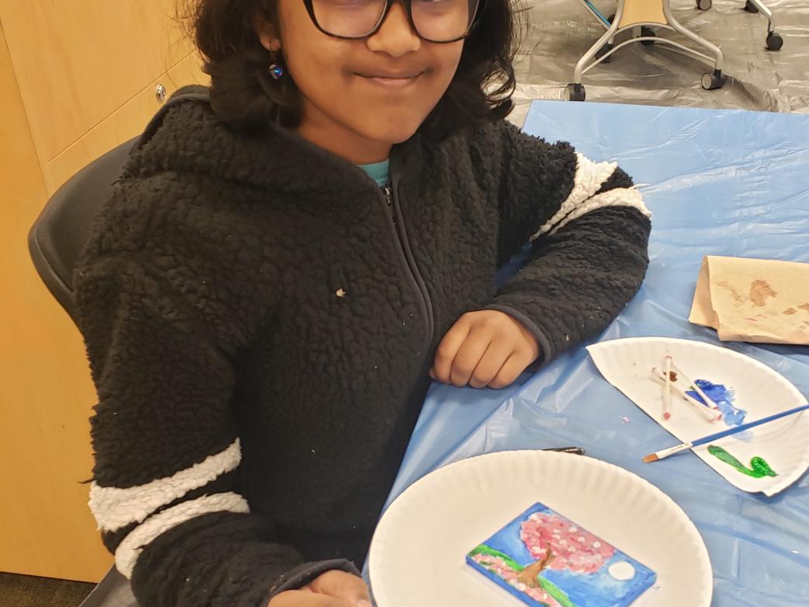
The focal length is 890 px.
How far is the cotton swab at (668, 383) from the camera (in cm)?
82.6
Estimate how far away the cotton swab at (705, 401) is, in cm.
82.1
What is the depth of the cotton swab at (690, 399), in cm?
79.7
